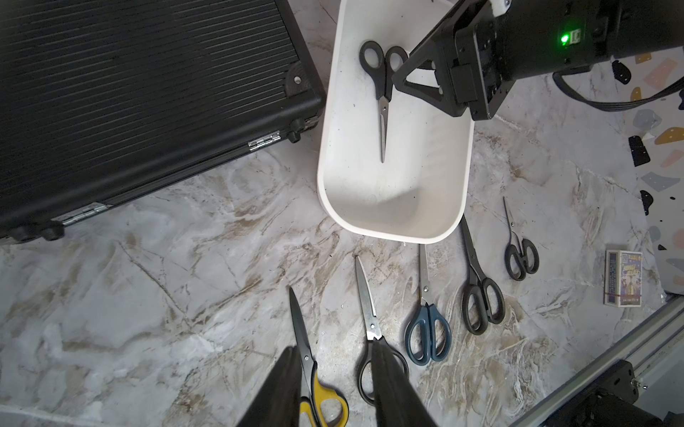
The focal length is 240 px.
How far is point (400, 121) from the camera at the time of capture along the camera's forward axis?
30.1 cm

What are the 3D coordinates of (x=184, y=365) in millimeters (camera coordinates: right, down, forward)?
(-154, 137, 240)

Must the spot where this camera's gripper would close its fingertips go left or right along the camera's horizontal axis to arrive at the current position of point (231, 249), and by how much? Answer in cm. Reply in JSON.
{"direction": "left", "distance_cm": 11.3}

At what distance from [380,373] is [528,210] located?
0.403m

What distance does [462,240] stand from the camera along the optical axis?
330mm

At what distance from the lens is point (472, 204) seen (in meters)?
0.336

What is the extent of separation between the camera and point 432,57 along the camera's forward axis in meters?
0.166

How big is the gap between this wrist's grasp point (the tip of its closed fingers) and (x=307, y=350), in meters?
0.198

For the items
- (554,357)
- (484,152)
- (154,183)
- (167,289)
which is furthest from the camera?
(554,357)

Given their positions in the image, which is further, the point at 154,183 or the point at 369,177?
the point at 369,177

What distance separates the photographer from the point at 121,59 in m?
0.179

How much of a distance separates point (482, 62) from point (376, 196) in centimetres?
15.9

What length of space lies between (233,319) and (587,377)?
550mm

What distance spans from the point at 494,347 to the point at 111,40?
517 mm

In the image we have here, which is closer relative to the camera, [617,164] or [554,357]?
[554,357]

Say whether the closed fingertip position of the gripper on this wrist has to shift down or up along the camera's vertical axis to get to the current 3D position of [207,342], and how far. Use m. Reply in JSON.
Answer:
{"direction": "down", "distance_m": 0.068}

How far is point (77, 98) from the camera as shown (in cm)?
17.2

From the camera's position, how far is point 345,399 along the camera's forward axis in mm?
282

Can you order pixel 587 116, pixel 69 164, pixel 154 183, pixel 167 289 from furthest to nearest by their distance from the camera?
pixel 587 116 > pixel 167 289 > pixel 154 183 > pixel 69 164

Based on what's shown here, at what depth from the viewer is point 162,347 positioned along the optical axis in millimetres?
236

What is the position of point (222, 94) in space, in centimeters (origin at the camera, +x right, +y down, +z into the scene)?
(-9.5, -9.7, 19.7)

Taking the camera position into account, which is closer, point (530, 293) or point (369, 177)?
point (369, 177)

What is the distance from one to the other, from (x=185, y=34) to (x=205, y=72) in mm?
29

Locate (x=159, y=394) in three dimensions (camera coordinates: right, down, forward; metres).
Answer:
(-0.175, 0.161, 0.234)

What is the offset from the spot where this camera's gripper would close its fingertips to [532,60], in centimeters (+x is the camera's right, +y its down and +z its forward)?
(11.7, -14.0, 4.9)

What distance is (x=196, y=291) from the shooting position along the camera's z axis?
0.244m

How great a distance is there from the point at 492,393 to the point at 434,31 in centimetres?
42.4
